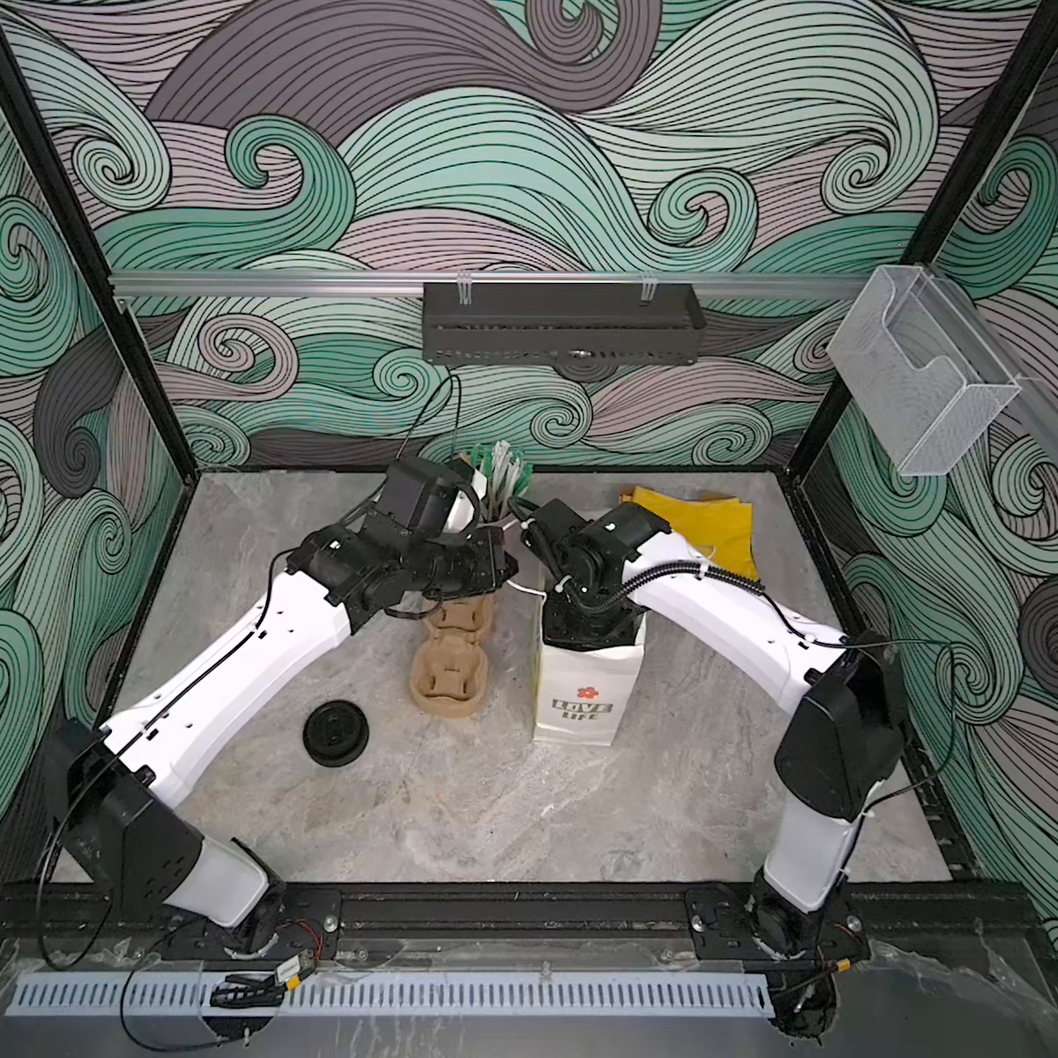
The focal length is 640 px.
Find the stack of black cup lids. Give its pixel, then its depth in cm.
(337, 732), 87.5 cm
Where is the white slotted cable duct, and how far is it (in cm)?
(416, 991), 71.1 cm
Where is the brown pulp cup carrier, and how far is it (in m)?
(448, 679), 0.928 m
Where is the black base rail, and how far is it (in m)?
(869, 929), 0.762 m
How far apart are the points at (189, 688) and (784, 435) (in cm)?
113.9
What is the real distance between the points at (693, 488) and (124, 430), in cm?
100.7
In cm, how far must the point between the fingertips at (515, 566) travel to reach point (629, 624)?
14.2
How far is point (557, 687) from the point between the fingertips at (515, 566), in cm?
16.4
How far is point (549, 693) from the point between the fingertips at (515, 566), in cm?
17.0
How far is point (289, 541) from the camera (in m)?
1.123
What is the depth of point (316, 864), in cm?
79.6
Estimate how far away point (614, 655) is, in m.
0.695
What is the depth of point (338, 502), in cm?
119.1
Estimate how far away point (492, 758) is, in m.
0.882
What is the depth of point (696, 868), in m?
0.794
